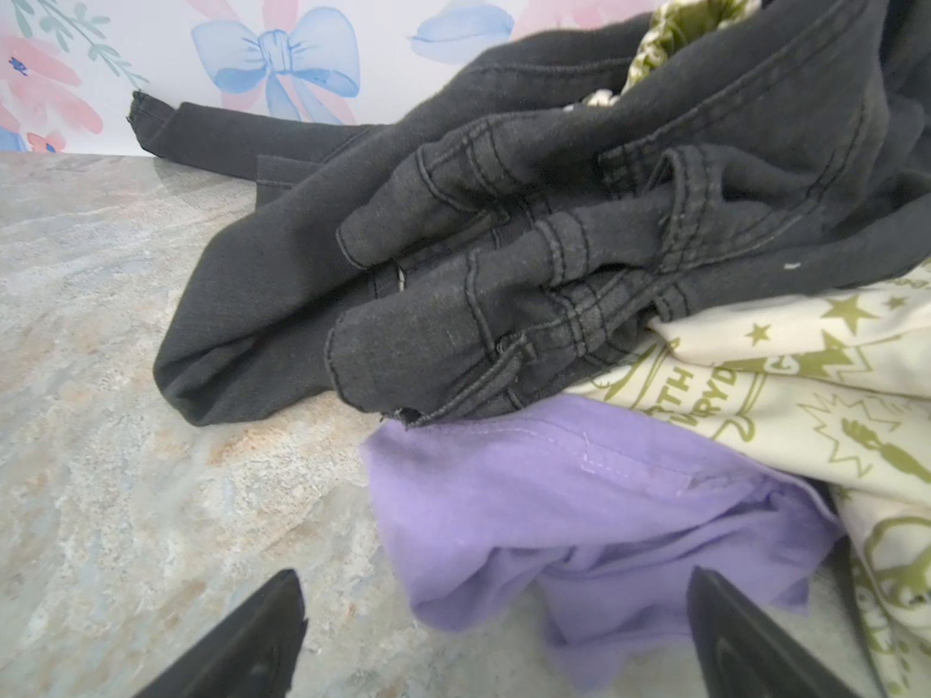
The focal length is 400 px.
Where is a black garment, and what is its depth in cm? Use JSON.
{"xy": [633, 219], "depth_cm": 12.0}
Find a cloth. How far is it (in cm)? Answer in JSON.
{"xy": [573, 495], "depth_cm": 12.7}
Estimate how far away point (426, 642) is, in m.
0.152
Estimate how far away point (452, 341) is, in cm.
12.4
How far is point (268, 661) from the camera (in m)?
0.079
